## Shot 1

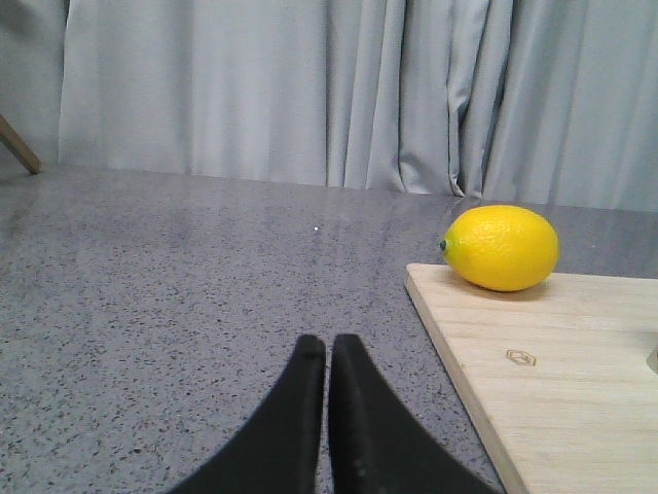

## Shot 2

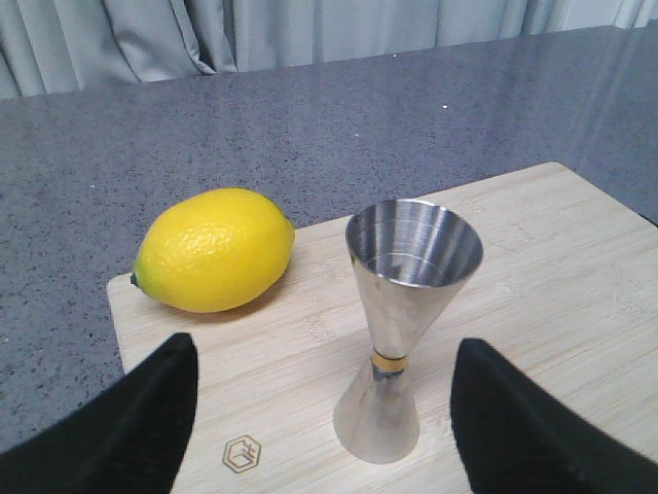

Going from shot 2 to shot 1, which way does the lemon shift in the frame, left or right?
right

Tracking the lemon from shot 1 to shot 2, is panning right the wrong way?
yes

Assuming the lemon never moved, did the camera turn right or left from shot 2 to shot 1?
left

